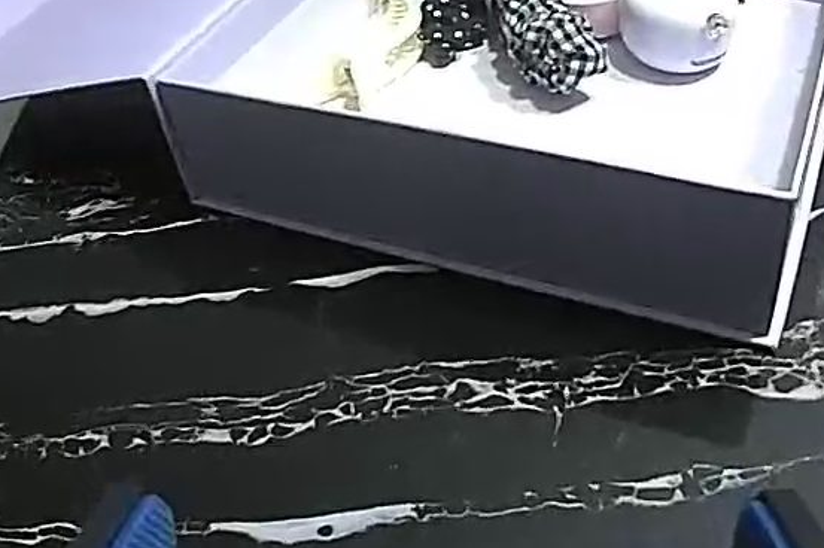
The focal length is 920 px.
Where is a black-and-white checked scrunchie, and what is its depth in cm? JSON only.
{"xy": [555, 42], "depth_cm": 34.6}
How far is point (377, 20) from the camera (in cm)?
43.4
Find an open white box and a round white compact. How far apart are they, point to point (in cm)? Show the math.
Open white box: pixel (489, 216), depth ~ 28.7 cm
Round white compact: pixel (672, 18), depth ~ 35.4 cm
Offset across the image ~ 11.2 cm
Depth offset = 35.4 - 28.7 = 6.7 cm
Distance = sqrt(offset across the image**2 + depth offset**2) = sqrt(11.2**2 + 6.7**2) = 13.1 cm
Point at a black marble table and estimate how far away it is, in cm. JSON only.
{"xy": [489, 483], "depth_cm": 25.0}
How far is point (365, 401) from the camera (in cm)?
27.5
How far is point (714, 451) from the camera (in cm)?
24.8
